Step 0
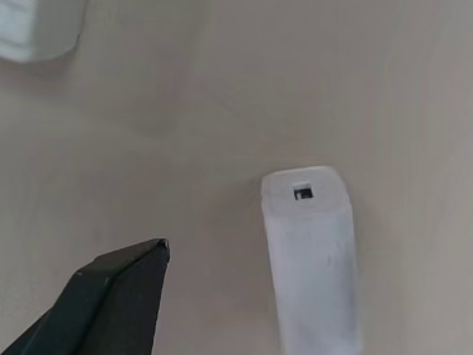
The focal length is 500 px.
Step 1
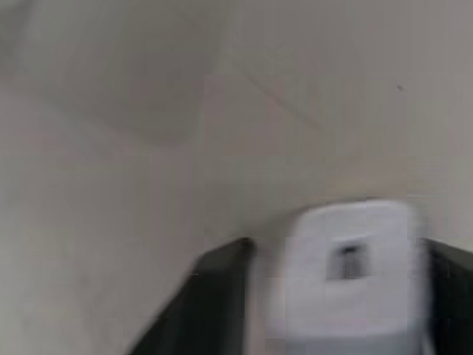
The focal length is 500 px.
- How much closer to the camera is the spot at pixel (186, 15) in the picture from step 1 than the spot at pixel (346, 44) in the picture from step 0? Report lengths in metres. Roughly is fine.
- 0.05 meters.
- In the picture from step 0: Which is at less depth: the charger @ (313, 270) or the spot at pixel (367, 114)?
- The charger @ (313, 270).
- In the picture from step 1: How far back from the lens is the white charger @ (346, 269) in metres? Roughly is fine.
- Around 0.09 meters.
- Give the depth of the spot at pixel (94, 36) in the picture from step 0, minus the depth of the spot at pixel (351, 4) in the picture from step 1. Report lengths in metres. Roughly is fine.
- 0.05 meters.
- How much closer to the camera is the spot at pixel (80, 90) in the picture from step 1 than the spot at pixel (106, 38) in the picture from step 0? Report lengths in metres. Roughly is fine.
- 0.04 meters.
